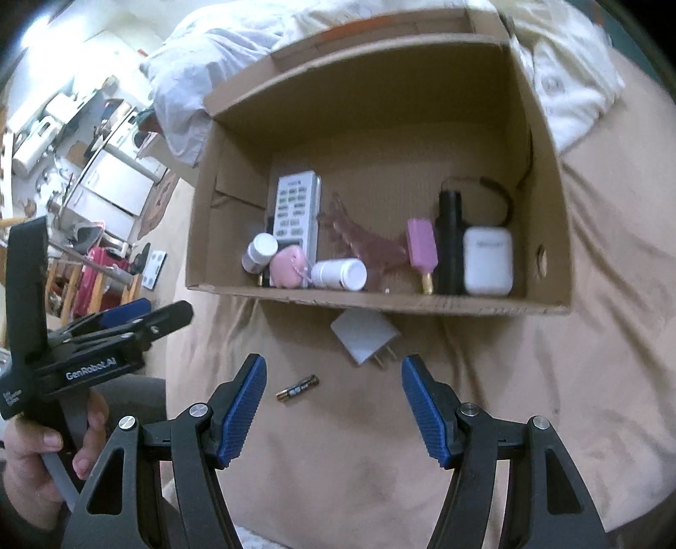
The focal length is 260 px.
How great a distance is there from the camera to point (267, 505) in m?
0.193

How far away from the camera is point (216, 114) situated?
0.654 ft

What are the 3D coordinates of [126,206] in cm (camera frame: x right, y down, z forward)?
(-205.8, -85.1, 182.9)

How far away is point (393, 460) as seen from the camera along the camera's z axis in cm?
17.3

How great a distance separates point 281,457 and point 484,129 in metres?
0.369

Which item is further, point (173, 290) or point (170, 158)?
point (173, 290)

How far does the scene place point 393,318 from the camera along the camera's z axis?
214 mm

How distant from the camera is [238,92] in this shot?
0.749 ft

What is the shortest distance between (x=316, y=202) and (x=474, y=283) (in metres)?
0.170

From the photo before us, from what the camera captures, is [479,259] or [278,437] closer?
[479,259]

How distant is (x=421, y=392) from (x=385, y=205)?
184mm

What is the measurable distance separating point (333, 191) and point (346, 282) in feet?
0.349

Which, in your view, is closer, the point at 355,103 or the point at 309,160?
the point at 355,103

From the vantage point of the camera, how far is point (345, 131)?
245 mm

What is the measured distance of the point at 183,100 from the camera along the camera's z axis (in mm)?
346

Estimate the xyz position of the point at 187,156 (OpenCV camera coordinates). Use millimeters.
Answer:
(-325, -300, 444)

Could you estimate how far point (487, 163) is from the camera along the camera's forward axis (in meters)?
0.184
